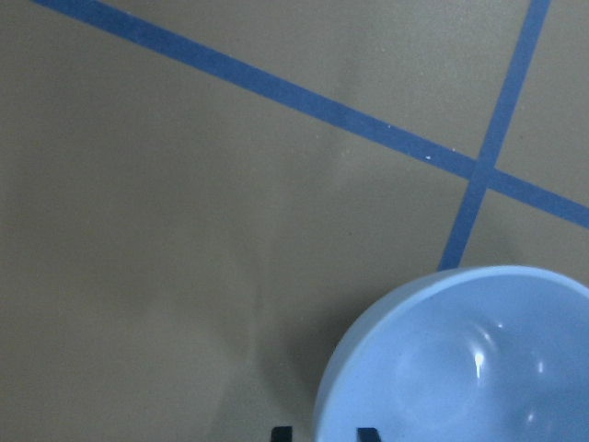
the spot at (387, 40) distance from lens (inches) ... 7.5
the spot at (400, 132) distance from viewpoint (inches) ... 7.7
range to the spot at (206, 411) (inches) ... 7.6
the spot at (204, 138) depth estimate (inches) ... 7.2
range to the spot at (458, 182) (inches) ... 8.0
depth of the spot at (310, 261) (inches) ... 7.7
